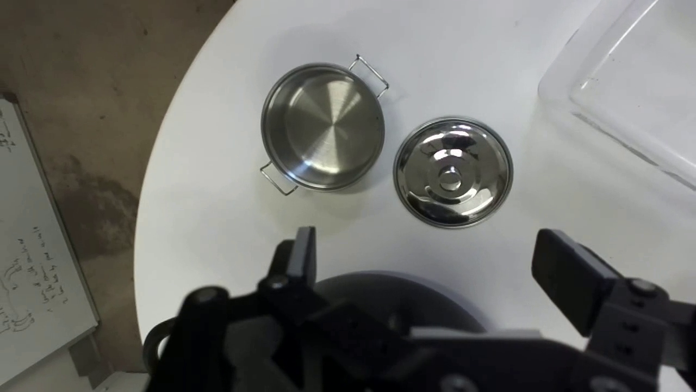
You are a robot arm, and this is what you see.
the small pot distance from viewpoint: 34.6 centimetres
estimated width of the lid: 9.5 centimetres
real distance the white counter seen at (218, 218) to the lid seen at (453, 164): 23.9 centimetres
